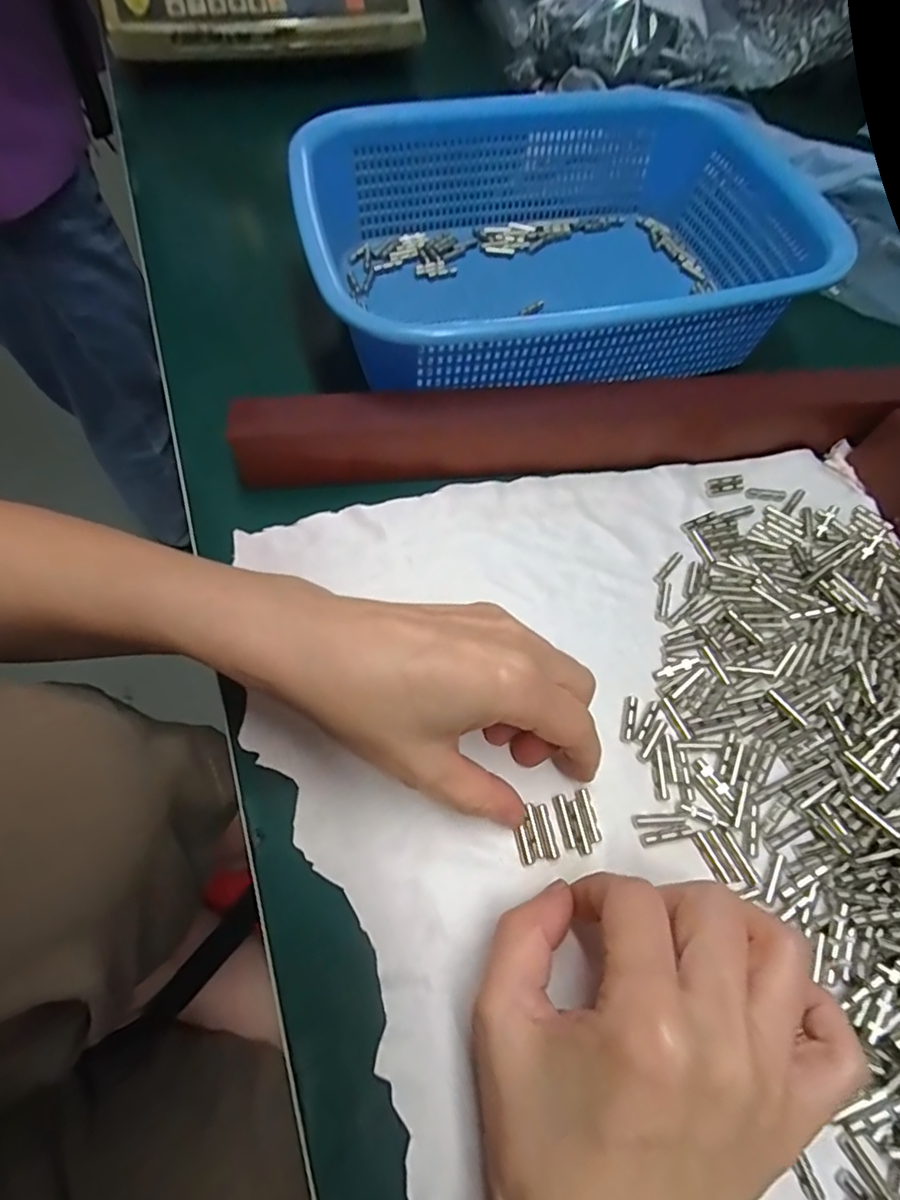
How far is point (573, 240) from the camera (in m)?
0.300
